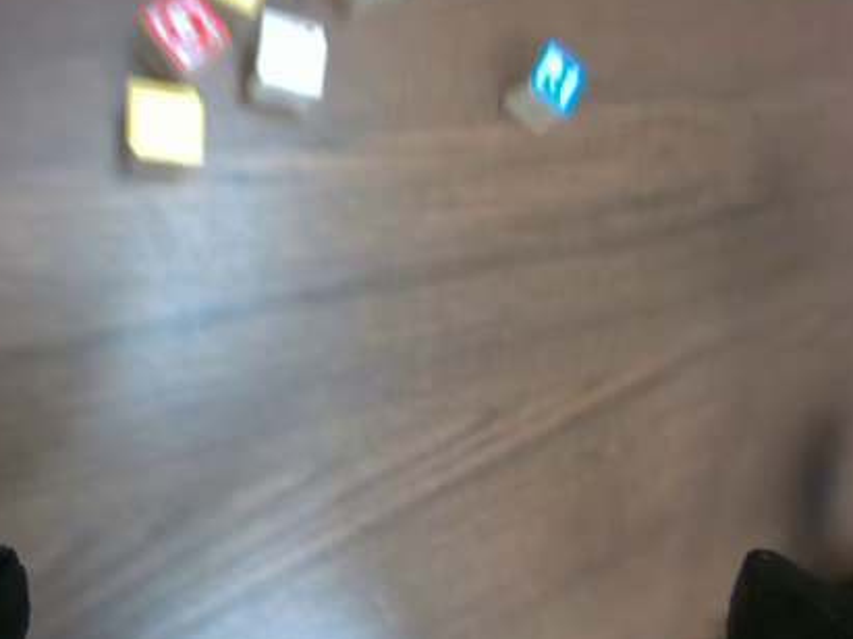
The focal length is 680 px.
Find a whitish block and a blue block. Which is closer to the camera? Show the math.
Whitish block: pixel (285, 86), depth ≈ 31.5 cm
Blue block: pixel (561, 73), depth ≈ 37.2 cm
Comparison: 31.5 < 37.2
Answer: whitish block
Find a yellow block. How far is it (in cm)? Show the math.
Location: (164, 104)
Opposite edges: (166, 81), (166, 162)
Size in the image = 162 - 81 = 81 px
Physical size ≈ 3.5 cm
Depth = focal length × physical size / size in the image = 680 × 3.5 / 81 = 29.4 cm
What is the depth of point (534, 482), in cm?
40.4
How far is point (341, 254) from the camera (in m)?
0.357
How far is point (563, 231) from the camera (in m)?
0.411
